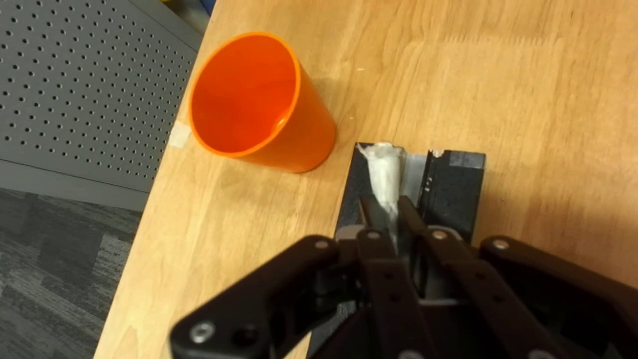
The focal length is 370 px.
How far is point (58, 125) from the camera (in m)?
0.730
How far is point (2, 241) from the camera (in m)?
1.644
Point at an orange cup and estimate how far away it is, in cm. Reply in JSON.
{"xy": [262, 122], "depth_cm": 28.3}
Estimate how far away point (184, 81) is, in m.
0.986
